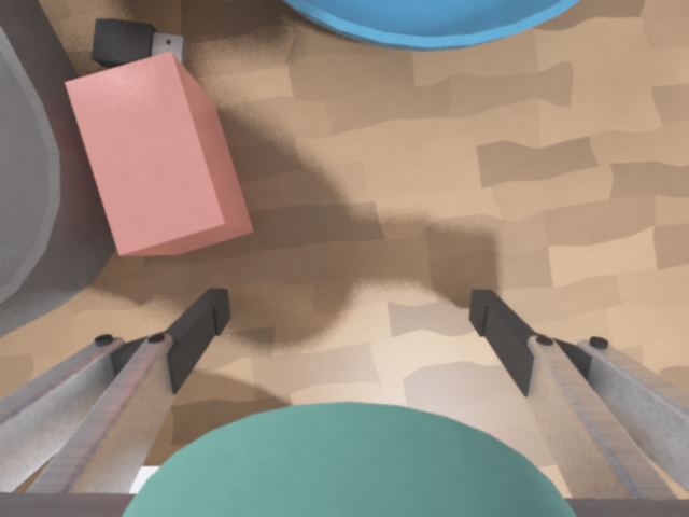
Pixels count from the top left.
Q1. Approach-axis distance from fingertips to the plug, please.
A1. 3 centimetres

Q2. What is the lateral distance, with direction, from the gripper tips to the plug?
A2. left: 8 centimetres

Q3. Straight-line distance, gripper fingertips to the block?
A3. 8 centimetres

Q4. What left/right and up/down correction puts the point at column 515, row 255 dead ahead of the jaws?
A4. right: 7 centimetres, up: 2 centimetres

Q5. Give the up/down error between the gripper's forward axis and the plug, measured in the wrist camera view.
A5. up: 10 centimetres

